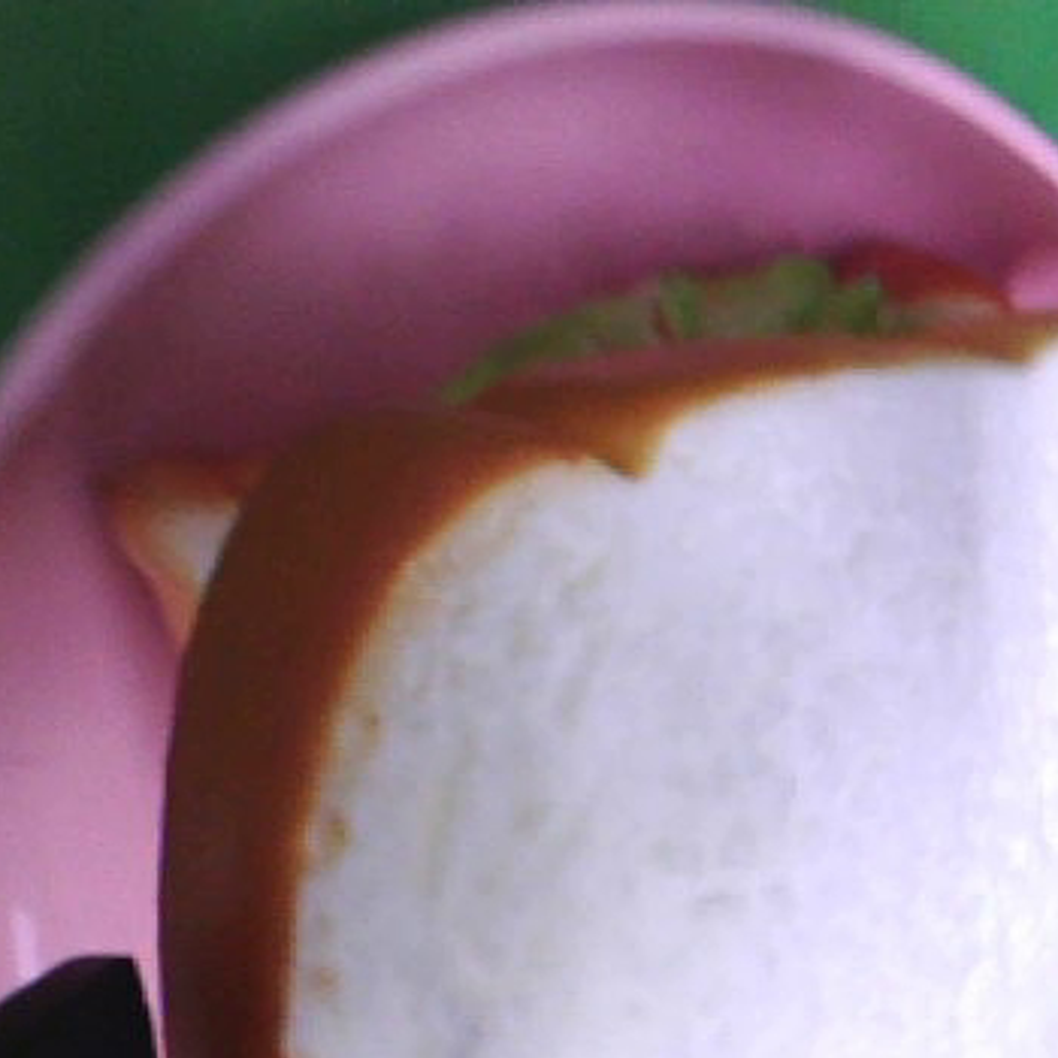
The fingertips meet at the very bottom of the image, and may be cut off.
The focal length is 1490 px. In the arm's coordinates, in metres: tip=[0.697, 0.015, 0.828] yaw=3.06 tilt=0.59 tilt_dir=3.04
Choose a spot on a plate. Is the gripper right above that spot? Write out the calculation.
Plate: pixel (503, 164)
Going straight down, the gripper lands at: (669, 1022)
Error right in the image ≈ 0.025 m (measured in the arm's xy plane; from this camera angle, the point appears left of the landing spot)
Error up in the image ≈ 0.063 m
Image right, in the arm's axes = (cos(yaw), sin(yaw)) = (cos(3.06), sin(3.06)) = (-0.997, 0.082)
Image up, in the arm's axes = (-sin(yaw), cos(yaw)) = (-0.082, -0.997)
Move = error right × image right + error up × image up = 0.025 × (-0.997, 0.082) + 0.063 × (-0.082, -0.997) = (-0.030, -0.061) m
Target = tip + move = (0.697, 0.015) + (-0.030, -0.061) = (0.667, -0.046) m
Distance to move = √((-0.030)² + (-0.061)²) = 0.068 m
Lined up (within 0.02 m)? 0.068 ≥ 0.02, so no
